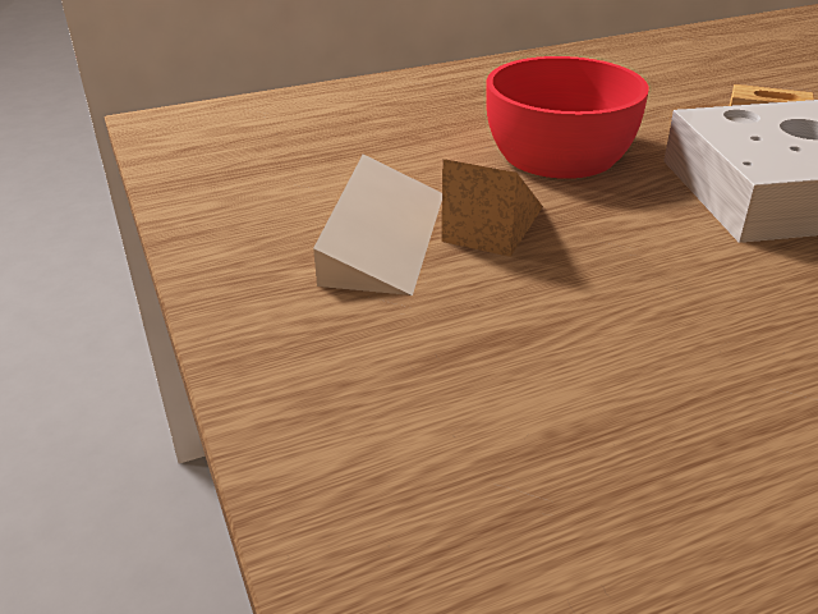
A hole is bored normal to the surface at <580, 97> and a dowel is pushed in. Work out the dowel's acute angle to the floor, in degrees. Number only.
14
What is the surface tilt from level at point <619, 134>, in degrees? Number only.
83
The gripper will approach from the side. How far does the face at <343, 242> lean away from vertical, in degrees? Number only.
65
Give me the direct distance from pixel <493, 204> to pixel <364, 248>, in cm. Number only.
9
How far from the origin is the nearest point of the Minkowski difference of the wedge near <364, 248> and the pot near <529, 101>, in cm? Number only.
7
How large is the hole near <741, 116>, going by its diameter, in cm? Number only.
3
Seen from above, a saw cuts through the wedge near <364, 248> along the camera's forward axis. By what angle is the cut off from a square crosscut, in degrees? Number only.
80
